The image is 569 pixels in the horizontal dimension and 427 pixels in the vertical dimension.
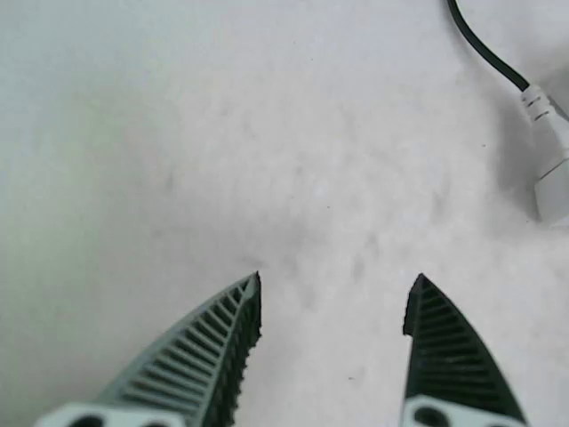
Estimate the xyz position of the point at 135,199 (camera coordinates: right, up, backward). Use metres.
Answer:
(-0.073, 0.008, -0.196)

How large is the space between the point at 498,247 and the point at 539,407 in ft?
0.207

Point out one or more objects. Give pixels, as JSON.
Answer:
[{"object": "table", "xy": [222, 133]}]

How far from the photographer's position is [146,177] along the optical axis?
197 mm

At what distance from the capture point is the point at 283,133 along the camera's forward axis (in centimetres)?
19.4

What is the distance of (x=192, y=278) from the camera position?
183mm

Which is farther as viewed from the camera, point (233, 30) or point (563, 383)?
point (233, 30)

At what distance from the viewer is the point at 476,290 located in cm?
16.8

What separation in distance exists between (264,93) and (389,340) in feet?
0.418

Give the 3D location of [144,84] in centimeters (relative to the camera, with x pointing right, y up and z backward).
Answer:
(-7.1, 6.6, -20.2)

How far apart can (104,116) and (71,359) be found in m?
0.115

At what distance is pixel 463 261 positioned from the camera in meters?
0.172

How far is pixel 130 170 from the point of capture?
0.197 metres

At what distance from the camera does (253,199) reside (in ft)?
0.622

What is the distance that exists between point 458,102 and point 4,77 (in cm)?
22.9

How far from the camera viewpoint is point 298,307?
174 millimetres
